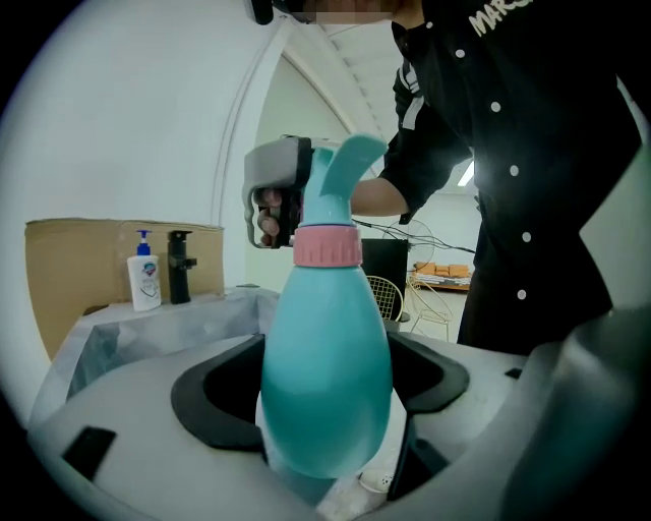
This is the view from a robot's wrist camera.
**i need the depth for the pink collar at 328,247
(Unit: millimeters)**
78 millimeters

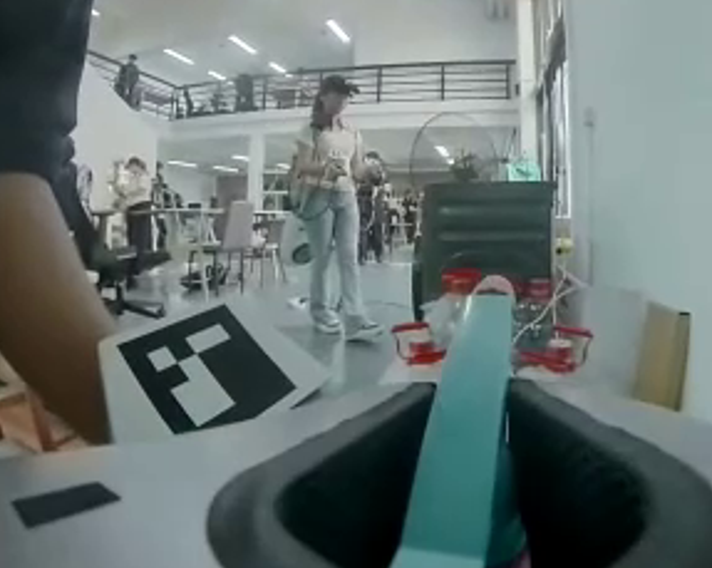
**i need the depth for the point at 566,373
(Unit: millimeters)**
789 millimeters

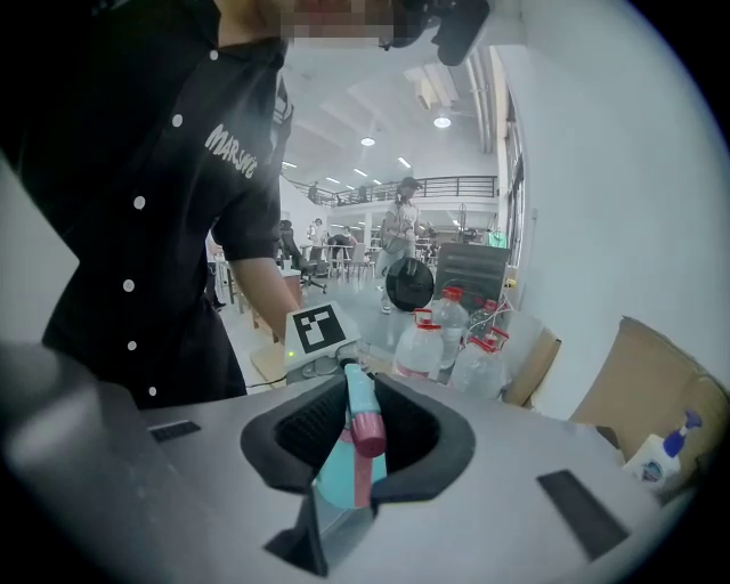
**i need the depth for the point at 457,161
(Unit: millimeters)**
4238 millimeters

